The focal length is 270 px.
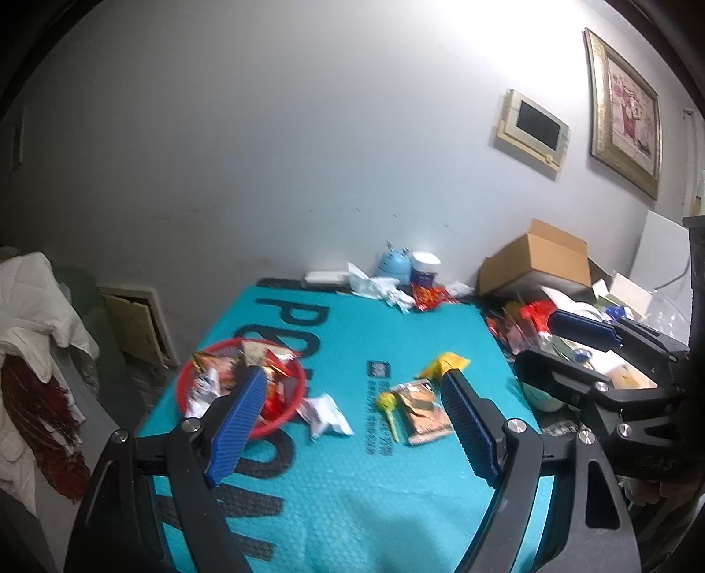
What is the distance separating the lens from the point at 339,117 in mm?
535

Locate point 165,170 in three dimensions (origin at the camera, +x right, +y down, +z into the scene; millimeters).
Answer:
(-542, -372, 585)

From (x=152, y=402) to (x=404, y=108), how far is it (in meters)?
1.599

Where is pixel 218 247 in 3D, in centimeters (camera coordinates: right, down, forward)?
(-38.1, -14.5, 70.3)

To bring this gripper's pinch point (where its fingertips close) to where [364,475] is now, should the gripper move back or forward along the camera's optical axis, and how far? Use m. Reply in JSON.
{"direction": "forward", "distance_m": 0.147}

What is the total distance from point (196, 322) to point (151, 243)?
0.319 metres

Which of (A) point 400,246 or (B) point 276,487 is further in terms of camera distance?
(A) point 400,246

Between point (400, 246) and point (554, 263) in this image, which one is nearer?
point (554, 263)

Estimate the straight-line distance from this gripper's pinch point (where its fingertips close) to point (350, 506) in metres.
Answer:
0.228

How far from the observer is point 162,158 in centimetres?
56.7

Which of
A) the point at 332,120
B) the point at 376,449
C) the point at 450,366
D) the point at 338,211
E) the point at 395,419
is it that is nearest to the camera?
the point at 376,449

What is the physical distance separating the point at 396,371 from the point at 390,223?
382mm

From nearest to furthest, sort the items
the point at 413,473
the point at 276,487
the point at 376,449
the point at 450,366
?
the point at 276,487 < the point at 413,473 < the point at 376,449 < the point at 450,366

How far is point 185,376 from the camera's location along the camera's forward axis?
12.38 inches

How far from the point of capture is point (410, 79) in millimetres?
476

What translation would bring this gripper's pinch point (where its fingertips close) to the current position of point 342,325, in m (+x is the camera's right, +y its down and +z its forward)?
(-0.018, 0.021, 0.417)

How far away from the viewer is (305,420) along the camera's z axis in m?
0.341

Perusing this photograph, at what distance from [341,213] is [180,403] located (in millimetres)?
547

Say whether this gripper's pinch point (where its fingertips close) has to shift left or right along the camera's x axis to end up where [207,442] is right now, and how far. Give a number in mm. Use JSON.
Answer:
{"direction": "left", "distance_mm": 43}

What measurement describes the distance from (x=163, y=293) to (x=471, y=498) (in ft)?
3.302

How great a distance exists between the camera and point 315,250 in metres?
0.702

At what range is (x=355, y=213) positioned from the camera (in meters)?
0.652

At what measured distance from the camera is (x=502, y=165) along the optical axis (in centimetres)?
56.5

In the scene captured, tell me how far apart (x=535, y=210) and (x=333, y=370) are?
0.692m

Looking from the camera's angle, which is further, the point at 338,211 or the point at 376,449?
the point at 338,211

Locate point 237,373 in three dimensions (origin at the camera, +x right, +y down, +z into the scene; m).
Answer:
(-0.156, 0.104, 0.339)

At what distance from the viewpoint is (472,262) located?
70.1cm
